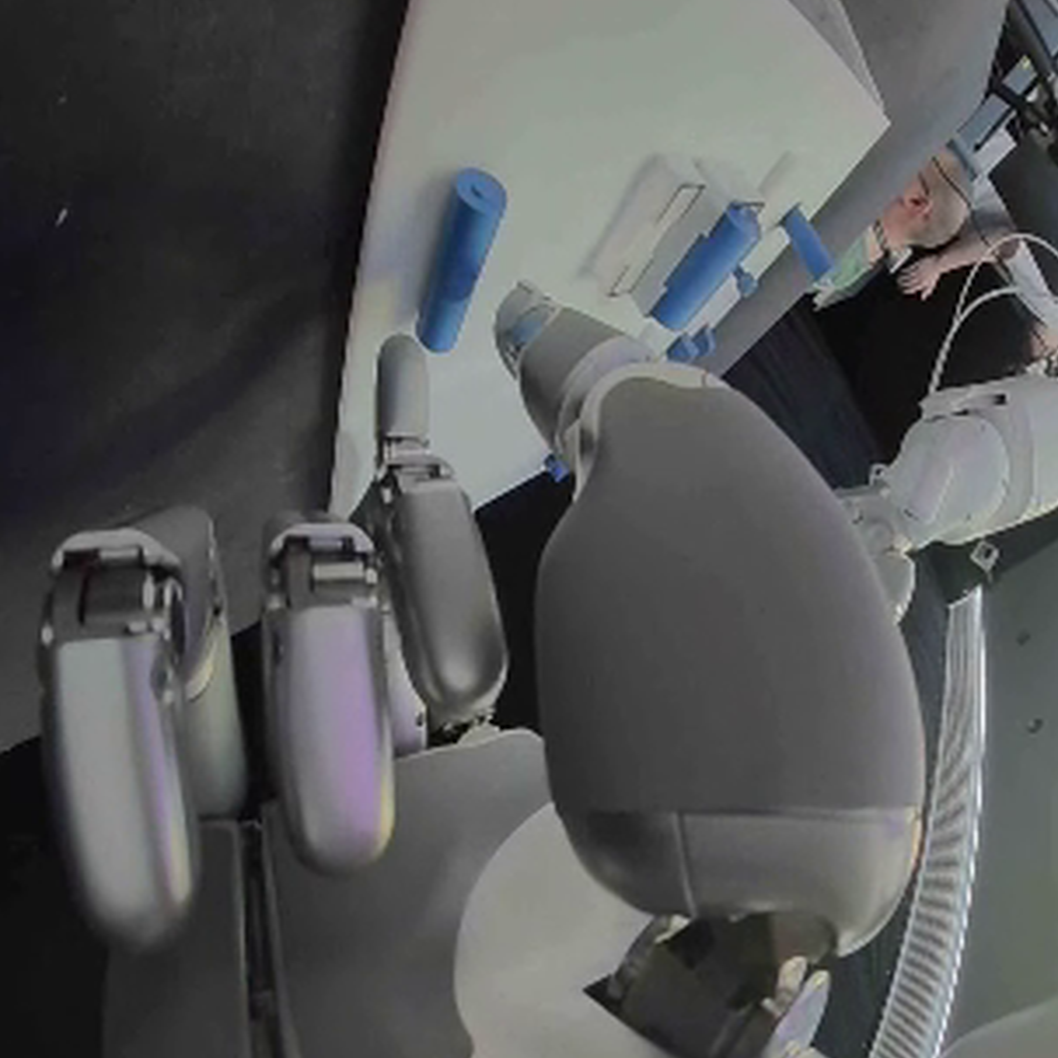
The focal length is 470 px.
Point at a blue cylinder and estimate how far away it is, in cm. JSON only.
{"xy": [476, 197], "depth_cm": 11.0}
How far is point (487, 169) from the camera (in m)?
0.118
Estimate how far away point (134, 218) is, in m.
0.076
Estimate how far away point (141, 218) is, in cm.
7.7
